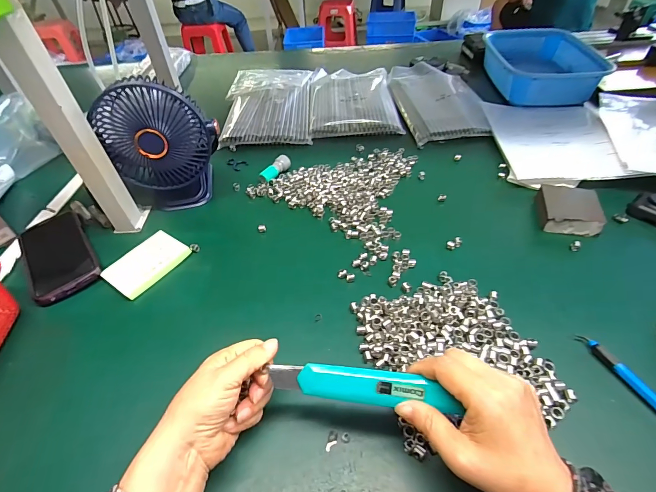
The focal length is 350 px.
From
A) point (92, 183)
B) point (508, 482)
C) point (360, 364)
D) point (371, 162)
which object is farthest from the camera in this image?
point (371, 162)

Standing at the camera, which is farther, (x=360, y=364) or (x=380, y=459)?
(x=360, y=364)

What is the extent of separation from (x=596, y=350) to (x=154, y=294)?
0.493 m

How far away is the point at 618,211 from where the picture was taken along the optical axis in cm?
50.9

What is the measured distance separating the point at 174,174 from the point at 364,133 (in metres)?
0.365

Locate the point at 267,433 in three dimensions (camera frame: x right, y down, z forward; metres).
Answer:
(-0.055, 0.169, 0.314)

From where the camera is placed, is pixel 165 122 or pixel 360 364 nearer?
pixel 360 364

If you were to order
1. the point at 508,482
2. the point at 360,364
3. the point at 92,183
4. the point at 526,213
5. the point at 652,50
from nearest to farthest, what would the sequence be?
the point at 508,482 < the point at 360,364 < the point at 92,183 < the point at 526,213 < the point at 652,50

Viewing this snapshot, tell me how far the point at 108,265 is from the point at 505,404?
1.564 ft

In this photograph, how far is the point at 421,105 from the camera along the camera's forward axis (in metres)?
0.742

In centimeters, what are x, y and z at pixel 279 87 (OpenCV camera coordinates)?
(-11.5, -37.1, 81.9)

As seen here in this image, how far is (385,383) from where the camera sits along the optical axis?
0.883ft

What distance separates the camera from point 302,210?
536mm

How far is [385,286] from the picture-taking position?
0.425 meters

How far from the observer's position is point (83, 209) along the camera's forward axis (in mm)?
547

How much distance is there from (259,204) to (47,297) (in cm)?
29.5

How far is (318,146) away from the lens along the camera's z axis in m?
0.672

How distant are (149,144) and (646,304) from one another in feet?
2.068

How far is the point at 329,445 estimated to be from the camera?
304 millimetres

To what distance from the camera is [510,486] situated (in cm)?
21.4

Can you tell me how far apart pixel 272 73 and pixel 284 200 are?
48.7 cm

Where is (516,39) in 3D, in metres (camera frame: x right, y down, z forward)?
(0.507, -0.555, 0.940)

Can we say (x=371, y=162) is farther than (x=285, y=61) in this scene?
No
